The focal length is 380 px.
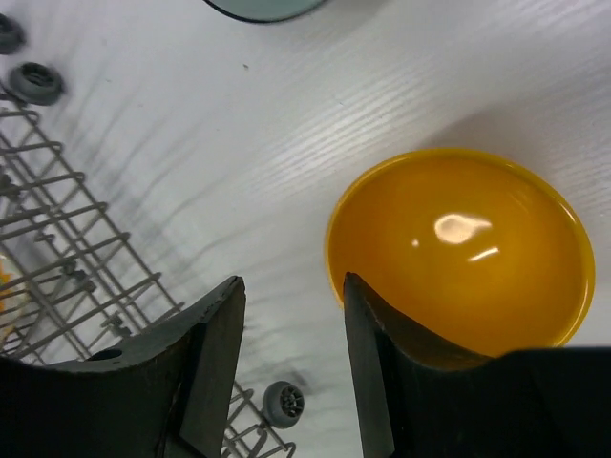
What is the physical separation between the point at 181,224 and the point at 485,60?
249mm

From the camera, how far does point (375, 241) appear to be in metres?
0.202

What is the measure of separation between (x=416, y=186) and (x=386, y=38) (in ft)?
0.252

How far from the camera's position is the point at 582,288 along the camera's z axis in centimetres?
14.6

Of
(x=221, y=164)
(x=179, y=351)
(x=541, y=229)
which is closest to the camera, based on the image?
(x=179, y=351)

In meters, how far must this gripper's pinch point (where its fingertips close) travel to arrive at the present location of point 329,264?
0.045

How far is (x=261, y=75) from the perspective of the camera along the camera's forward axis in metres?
0.230

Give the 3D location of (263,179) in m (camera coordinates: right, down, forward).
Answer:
(-0.031, -0.036, 0.261)

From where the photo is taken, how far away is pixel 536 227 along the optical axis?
0.166 meters

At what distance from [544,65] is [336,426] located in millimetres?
307

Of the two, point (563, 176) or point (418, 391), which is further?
point (563, 176)

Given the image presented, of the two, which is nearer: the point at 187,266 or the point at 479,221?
the point at 479,221

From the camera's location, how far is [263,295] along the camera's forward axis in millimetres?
307

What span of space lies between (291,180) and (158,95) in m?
0.120

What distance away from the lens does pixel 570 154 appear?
0.571 feet

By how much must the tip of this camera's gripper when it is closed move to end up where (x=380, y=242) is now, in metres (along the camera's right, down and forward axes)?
(0.044, -0.013, 0.054)

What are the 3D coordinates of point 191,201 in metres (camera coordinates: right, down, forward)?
(-0.093, -0.024, 0.302)

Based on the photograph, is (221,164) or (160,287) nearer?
(221,164)

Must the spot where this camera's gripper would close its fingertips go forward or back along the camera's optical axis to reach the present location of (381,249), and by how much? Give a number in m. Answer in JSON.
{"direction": "forward", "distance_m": 0.056}

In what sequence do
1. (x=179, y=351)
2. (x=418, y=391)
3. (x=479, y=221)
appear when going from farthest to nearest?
(x=479, y=221) > (x=179, y=351) > (x=418, y=391)

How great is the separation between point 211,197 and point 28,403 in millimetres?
258

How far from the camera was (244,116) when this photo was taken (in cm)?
24.7

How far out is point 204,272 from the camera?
1.080ft

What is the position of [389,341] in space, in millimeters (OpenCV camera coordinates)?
(17, 23, 81)

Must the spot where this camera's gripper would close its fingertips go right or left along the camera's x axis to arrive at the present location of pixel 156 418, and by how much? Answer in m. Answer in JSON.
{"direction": "left", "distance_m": 0.021}

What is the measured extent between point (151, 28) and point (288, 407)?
11.60 inches

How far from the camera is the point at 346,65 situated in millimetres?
204
